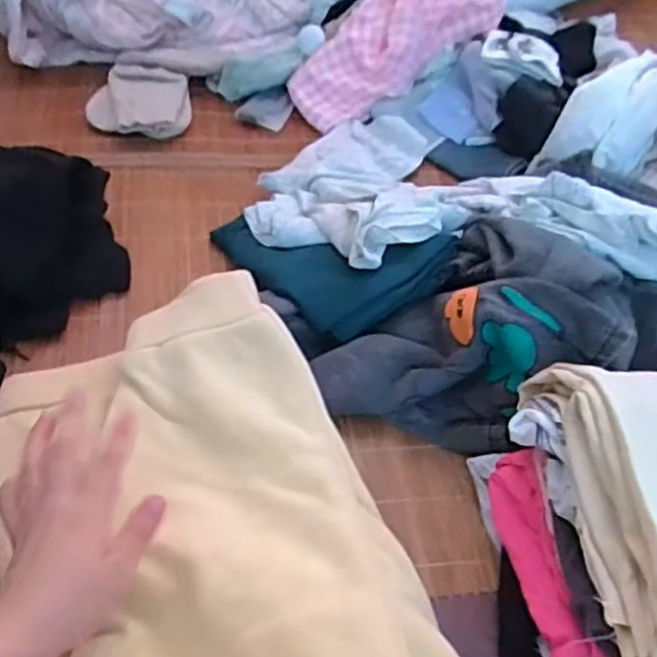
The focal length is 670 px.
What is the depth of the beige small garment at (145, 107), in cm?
81.7
